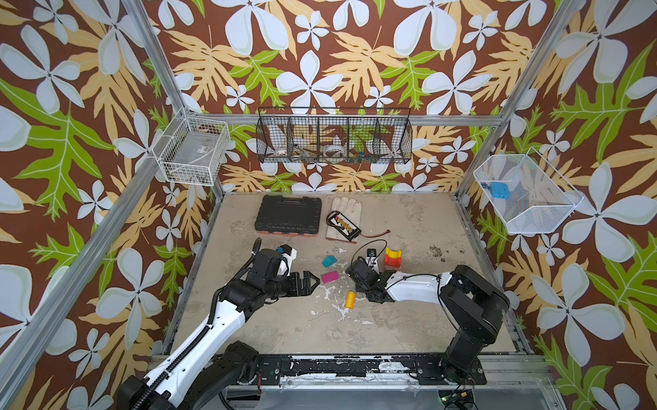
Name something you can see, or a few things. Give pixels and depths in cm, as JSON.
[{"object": "orange cylinder wood block", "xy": [349, 301], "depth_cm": 88.1}, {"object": "magenta wood block", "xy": [332, 276], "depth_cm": 96.2}, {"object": "red black cable with plug", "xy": [388, 231], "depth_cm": 108.4}, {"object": "teal wood block", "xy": [327, 262], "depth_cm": 97.7}, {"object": "black base mounting rail", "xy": [398, 369], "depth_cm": 76.5}, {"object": "white work glove", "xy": [350, 208], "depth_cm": 115.1}]
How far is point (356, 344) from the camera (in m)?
0.808
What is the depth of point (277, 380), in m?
0.741
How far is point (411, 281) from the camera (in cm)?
61.0
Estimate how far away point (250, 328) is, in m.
0.840
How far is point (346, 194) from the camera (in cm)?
126.9
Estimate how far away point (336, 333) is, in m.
0.831
